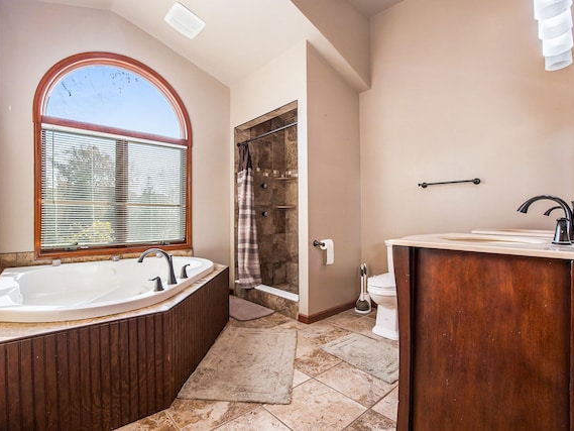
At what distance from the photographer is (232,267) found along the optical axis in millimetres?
3637

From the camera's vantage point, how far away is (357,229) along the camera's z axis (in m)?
3.18

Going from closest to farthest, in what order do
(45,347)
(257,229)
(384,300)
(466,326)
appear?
(466,326) < (45,347) < (384,300) < (257,229)

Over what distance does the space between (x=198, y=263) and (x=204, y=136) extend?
61.4 inches

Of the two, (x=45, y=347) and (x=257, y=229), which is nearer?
(x=45, y=347)

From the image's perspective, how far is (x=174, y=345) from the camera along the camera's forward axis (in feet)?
5.28

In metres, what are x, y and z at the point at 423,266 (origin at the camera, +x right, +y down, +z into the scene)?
(0.51, 0.19, 1.11)

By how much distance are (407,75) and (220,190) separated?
2.34 meters

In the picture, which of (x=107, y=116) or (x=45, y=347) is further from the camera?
(x=107, y=116)

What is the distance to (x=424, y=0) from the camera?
2.79m

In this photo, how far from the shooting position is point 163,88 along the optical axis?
3.19m

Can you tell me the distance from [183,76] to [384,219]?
2700mm

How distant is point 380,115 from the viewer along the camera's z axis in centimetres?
307

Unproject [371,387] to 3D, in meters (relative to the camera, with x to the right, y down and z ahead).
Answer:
(0.49, 0.99, 1.71)

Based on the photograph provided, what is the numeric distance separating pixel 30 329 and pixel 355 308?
2.57 m

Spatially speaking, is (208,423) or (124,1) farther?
(124,1)

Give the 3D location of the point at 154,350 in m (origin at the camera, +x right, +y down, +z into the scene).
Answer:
(-0.67, 0.68, 1.50)

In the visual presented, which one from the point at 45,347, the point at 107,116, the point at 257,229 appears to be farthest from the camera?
the point at 257,229

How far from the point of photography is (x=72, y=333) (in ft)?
4.24

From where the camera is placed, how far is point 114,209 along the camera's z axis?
2.92 m

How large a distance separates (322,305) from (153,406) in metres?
1.64

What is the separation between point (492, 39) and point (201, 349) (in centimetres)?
323

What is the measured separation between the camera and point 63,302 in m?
2.38
